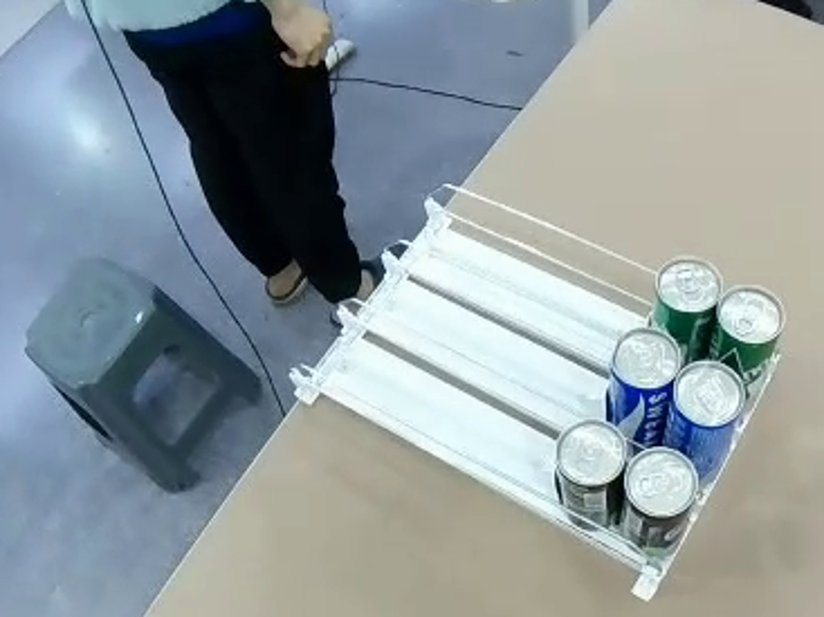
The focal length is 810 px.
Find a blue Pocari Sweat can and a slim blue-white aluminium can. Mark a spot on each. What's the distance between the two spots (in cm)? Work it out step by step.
Blue Pocari Sweat can: at (647, 353), depth ≈ 57.4 cm
Slim blue-white aluminium can: at (708, 398), depth ≈ 55.2 cm
Difference across the image ≈ 5.1 cm
Depth difference = 57.4 - 55.2 = 2.2 cm
Distance = sqrt(difference across the image^2 + depth difference^2) = sqrt(5.1^2 + 2.2^2) = 5.6 cm
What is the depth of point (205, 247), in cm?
207.3
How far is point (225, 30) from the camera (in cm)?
105.8
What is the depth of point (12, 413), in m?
1.949
